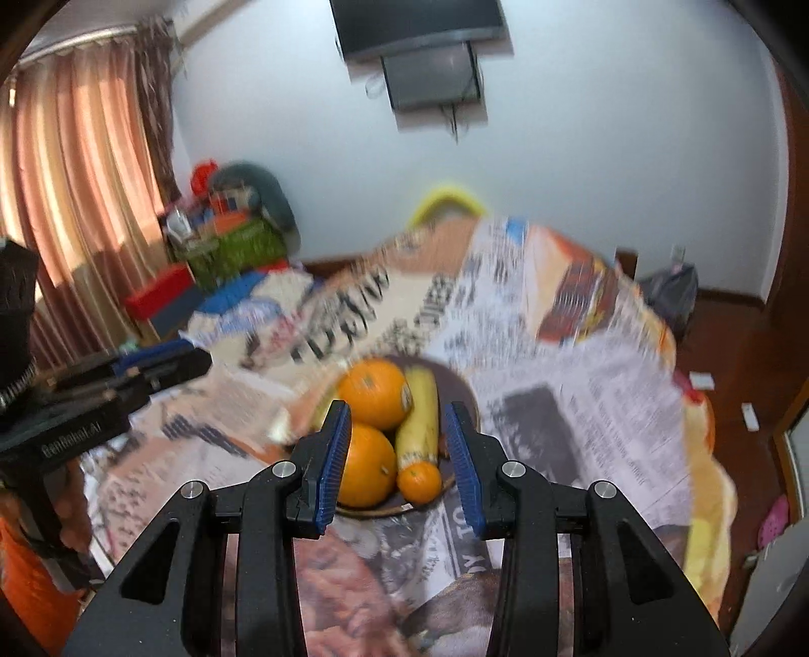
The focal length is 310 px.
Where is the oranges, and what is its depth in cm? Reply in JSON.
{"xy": [374, 394], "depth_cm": 25.5}
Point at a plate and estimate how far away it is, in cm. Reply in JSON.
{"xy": [463, 389], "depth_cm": 30.7}
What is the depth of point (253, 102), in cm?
126.1
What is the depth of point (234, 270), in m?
1.445
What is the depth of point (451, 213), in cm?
140.0
